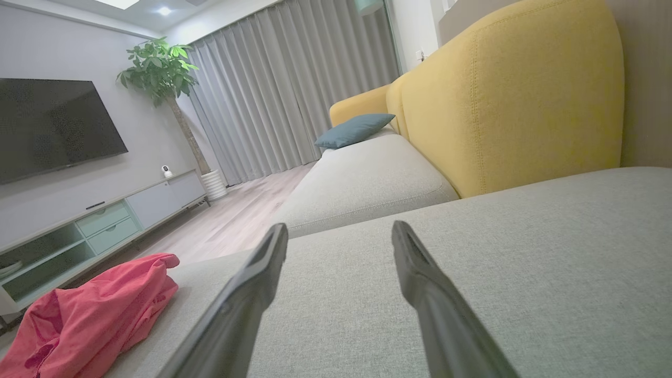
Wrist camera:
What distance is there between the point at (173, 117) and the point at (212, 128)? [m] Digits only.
0.61
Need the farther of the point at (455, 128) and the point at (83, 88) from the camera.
point at (83, 88)
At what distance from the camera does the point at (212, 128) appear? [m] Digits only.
3.93
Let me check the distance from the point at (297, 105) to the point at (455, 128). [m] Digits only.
3.42
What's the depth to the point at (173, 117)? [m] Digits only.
3.38
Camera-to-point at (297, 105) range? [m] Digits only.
3.66
